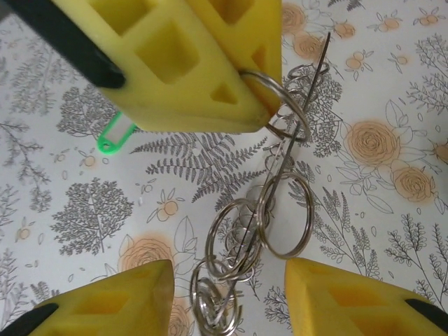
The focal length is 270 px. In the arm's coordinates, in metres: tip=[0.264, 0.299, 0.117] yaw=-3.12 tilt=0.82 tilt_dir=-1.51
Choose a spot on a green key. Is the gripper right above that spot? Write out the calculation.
Green key: at (115, 134)
Where the gripper would land: (235, 274)
Offset right in the image ~ -0.098 m
Offset up in the image ~ 0.112 m
Image right, in the arm's axes = (cos(yaw), sin(yaw)) = (cos(-3.12), sin(-3.12)) = (-1.000, -0.022)
Image up, in the arm's axes = (-sin(yaw), cos(yaw)) = (0.022, -1.000)
Move = offset right * image right + offset up * image up = -0.098 * (-1.000, -0.022) + 0.112 * (0.022, -1.000) = (0.100, -0.110) m
Goal = tip + move = (0.264, 0.299) + (0.100, -0.110) = (0.364, 0.189) m
Distance to move = sqrt(0.100**2 + (-0.110)**2) = 0.149 m
Lined up (within 0.02 m)? 0.149 >= 0.02, so no
